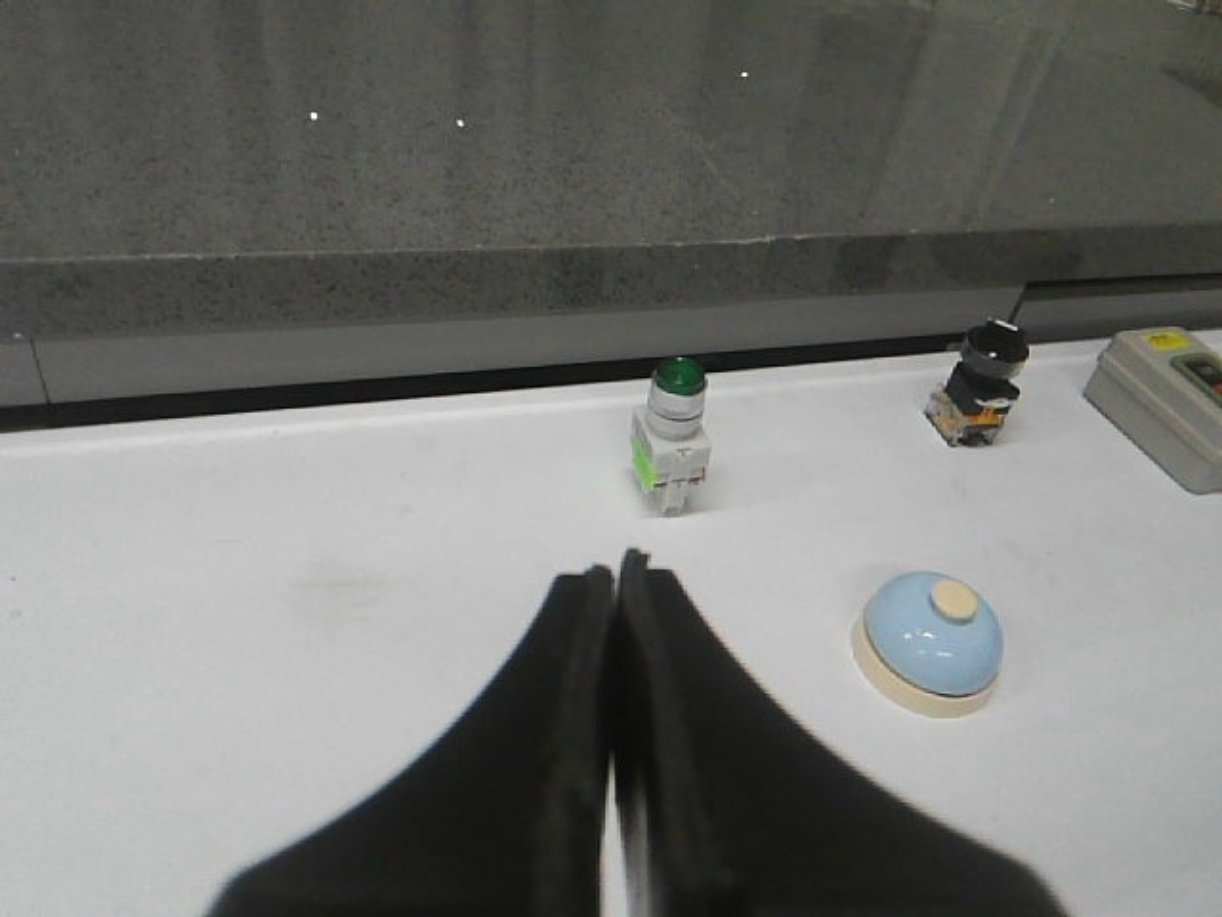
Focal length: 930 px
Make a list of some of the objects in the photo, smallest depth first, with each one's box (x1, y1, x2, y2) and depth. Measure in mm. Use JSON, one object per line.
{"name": "light blue dome button", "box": [853, 571, 1002, 716], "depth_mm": 393}
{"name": "beige plastic box", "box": [1085, 327, 1222, 493], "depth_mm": 558}

